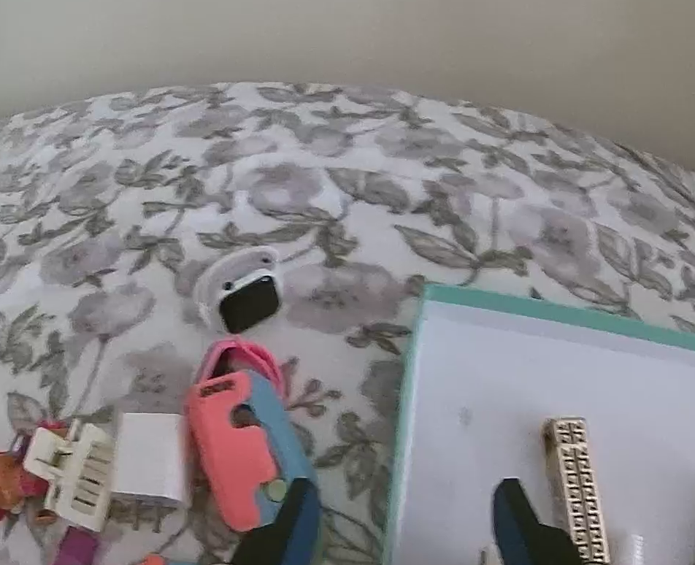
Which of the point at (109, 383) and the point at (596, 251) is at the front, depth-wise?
the point at (109, 383)
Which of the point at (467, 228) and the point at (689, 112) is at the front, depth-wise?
the point at (467, 228)
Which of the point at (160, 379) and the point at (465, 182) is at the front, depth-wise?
the point at (160, 379)
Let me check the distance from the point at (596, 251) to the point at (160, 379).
30.7 cm
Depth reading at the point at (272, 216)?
31.9 cm
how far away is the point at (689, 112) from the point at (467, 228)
36.0 cm
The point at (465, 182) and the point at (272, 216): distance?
15.0 cm
